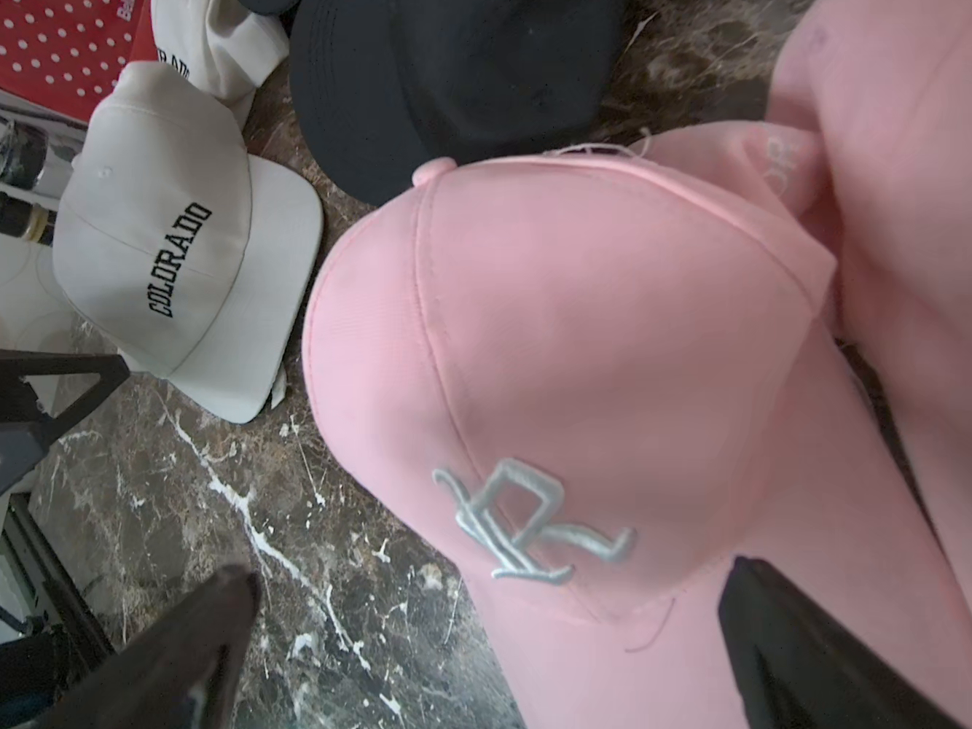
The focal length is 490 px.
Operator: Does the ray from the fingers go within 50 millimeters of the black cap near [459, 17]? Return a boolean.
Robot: false
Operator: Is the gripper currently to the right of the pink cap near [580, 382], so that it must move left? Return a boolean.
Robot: false
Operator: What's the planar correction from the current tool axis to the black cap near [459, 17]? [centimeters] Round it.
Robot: The gripper should go 1 centimeter left and 10 centimeters up.
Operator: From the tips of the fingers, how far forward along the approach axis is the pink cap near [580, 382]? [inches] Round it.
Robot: Around 1 inch forward.
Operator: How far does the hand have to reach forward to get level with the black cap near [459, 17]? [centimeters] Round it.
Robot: That'd be 14 centimeters.
